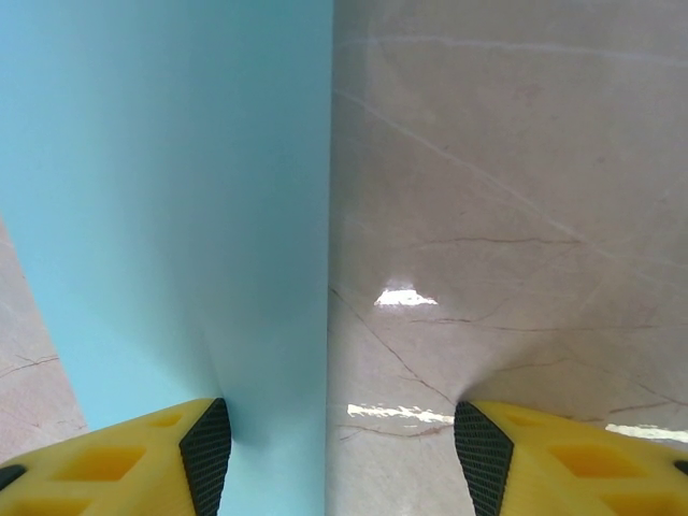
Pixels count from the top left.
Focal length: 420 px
Taking depth into account, the spot at pixel (249, 490) and the spot at pixel (435, 220) are 105 millimeters apart.
The spot at pixel (249, 490) has a depth from the camera of 128 millimeters.
Seen from the camera, the spot at pixel (188, 444) lies at a depth of 72 millimeters.
